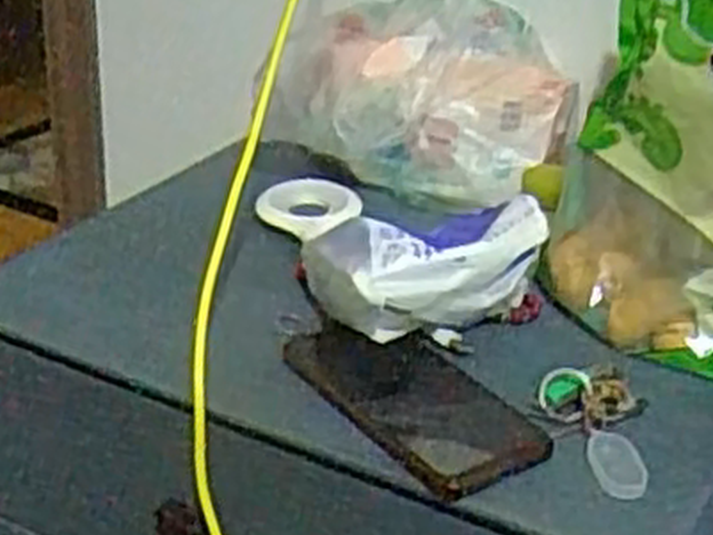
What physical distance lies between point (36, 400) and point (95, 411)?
0.159ft

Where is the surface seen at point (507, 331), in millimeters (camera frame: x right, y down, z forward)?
(96, 41, 762)

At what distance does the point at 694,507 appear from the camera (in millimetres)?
612

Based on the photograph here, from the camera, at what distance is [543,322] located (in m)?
0.789

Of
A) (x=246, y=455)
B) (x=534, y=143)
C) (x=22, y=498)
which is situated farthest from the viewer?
(x=534, y=143)

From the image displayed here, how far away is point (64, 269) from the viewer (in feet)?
2.458

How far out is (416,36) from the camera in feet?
3.157

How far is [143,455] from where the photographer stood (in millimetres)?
743

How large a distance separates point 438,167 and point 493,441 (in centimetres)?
32.2

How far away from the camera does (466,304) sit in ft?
2.384

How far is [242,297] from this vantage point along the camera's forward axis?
2.635 ft

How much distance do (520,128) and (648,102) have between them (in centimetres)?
20.8

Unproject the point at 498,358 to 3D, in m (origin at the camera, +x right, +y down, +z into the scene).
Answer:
(0.087, 0.055, 0.730)

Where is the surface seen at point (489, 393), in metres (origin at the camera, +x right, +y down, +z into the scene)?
(0.078, 0.074, 0.697)

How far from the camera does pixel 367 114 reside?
0.923 m

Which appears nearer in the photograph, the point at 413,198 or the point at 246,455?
the point at 246,455

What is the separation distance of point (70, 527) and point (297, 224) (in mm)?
263

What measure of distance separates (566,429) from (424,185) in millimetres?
321

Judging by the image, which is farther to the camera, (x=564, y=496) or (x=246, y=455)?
(x=246, y=455)

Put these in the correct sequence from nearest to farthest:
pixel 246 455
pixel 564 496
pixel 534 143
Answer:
pixel 564 496, pixel 246 455, pixel 534 143

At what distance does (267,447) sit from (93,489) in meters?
0.168

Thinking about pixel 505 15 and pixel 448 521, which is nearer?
pixel 448 521

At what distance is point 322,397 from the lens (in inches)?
27.47
